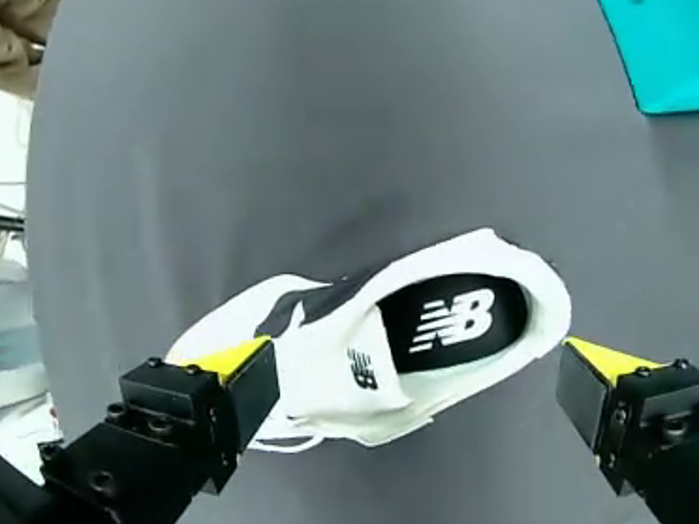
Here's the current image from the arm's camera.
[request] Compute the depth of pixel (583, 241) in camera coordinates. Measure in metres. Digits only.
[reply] 0.266
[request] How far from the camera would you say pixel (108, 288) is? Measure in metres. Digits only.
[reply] 0.329
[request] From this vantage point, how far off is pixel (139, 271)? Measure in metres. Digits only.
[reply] 0.322
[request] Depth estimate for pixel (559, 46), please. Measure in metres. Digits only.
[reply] 0.263
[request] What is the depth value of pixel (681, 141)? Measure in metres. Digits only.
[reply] 0.246
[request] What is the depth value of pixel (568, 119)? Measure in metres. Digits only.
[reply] 0.264
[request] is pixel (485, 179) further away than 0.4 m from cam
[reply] No
